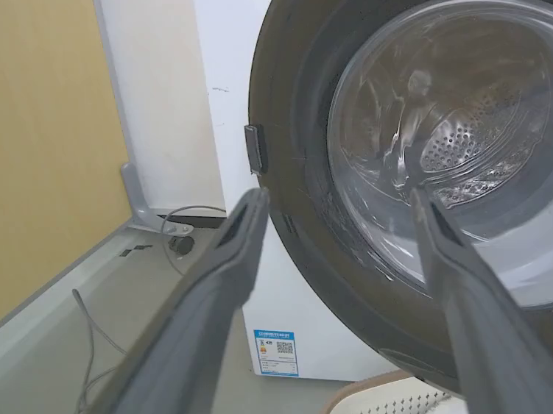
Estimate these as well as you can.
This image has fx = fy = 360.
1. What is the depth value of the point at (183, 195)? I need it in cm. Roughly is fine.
121 cm
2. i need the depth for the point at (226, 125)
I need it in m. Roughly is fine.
0.46 m
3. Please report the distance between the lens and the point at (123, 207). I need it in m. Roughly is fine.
1.15 m
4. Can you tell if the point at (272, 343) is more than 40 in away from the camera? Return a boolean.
false
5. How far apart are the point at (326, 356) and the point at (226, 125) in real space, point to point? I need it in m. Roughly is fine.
0.41 m
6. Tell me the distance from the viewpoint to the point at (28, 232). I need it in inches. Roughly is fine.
35 in
